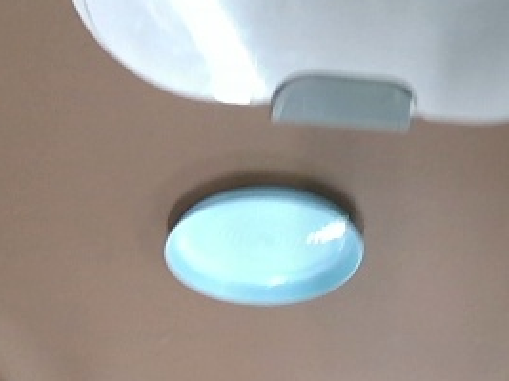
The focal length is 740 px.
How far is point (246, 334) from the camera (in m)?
0.88
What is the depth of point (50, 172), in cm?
61.8
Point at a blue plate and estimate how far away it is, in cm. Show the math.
Position in the image: (254, 246)
Endpoints: (166, 245), (363, 245)
Apparent span = 363 - 166 = 197 px
Actual span ≈ 18.3 cm
Depth = focal length * actual span / apparent span = 740 * 18.3 / 197 = 68.7 cm
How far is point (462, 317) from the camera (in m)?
0.85
